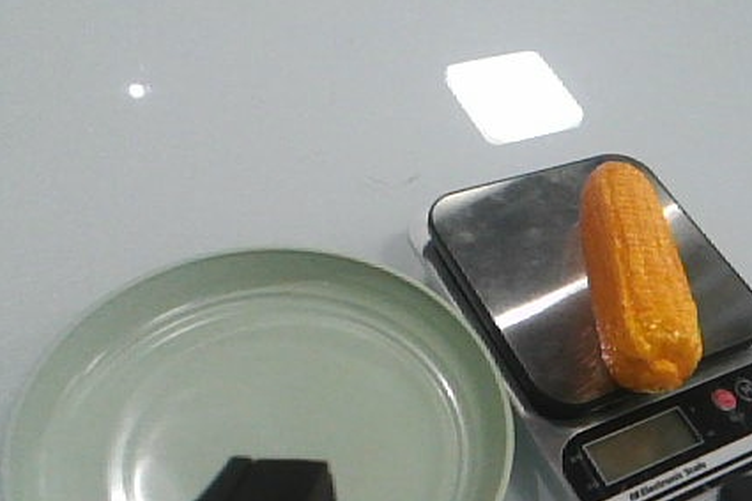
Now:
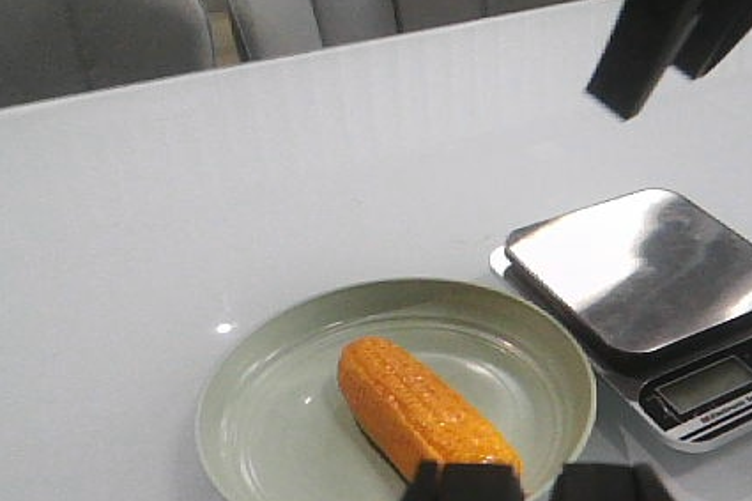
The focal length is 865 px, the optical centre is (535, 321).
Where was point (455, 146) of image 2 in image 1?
[388, 34]
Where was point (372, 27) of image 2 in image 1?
out of view
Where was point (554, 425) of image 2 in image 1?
[460, 481]
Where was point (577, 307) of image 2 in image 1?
[501, 322]
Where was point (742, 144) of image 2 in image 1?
[724, 83]
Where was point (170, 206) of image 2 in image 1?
[16, 75]
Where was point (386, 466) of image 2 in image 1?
out of view
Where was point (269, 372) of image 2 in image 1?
[114, 365]
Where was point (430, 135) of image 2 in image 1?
[359, 13]
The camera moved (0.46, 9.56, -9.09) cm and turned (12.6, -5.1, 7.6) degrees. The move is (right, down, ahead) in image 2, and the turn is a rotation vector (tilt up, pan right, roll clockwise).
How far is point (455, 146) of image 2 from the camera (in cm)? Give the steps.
Match in image 1: (388, 34)
Lens distortion: small
With the camera's turn undone = (388, 34) rotated by (-12.6, 5.1, -7.6) degrees = (449, 251)
Disparity in y = 251 - 146 = 105 px
Pixels from centre = 251 - 321 = -70 px
Depth = (focal length · move down - pixels from centre · move ahead) / disparity = (865 · 9.56 - (-70) · (-9.09)) / 105 = (8269.4 - 636.3) / 105 = 7633.1 / 105 = 72.7 cm
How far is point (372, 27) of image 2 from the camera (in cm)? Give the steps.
Match in image 1: out of view, so can't triangulate
Estimated depth ≈ 117.7 cm
